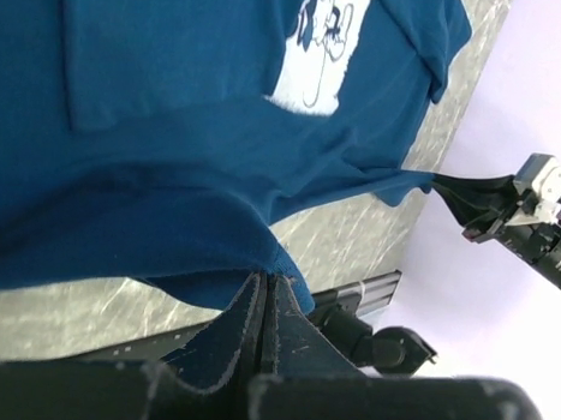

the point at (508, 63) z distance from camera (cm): 79.3
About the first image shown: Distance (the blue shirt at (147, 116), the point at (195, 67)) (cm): 4.4
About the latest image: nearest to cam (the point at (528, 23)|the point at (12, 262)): point at (12, 262)
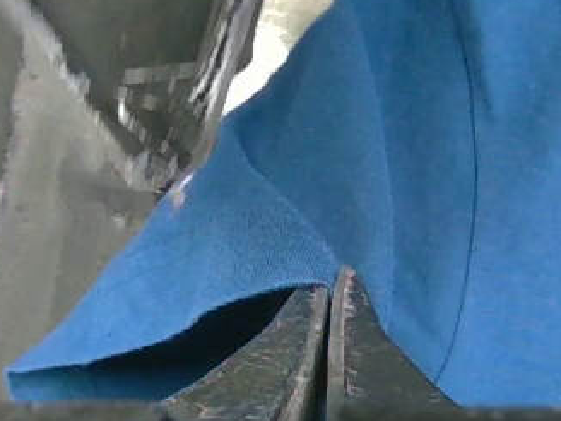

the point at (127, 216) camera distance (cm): 26.7
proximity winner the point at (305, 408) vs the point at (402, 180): point at (305, 408)
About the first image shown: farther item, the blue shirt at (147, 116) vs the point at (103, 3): blue shirt at (147, 116)
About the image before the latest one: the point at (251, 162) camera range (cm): 38.2
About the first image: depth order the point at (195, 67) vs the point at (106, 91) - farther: point at (195, 67)
